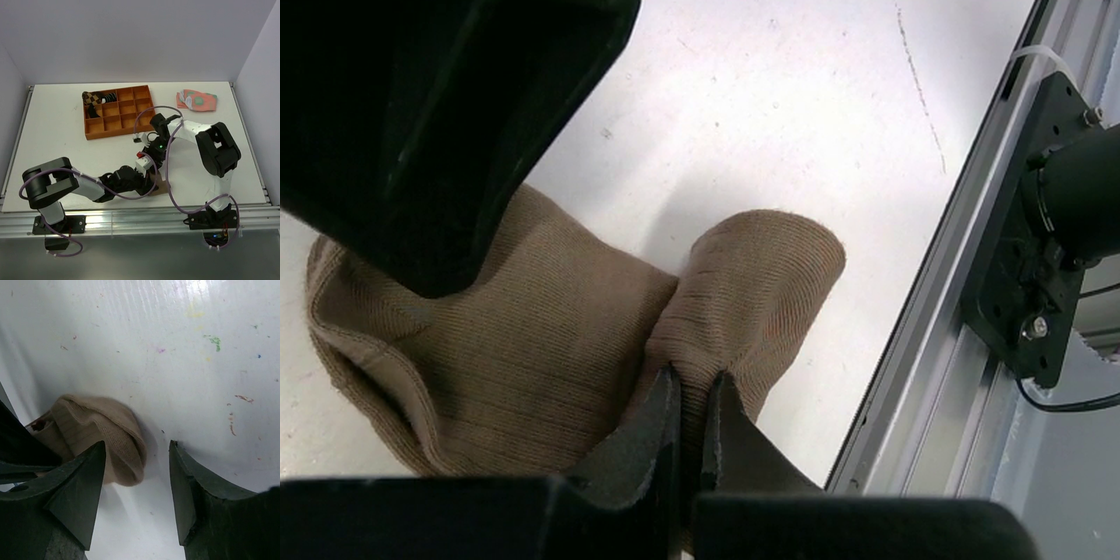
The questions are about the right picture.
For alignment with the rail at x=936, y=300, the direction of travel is right.
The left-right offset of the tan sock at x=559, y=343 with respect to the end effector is 3.9 centimeters to the left.
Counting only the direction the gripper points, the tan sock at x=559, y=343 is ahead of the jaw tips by 0.7 centimeters.
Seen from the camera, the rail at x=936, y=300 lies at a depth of 25.1 centimeters.
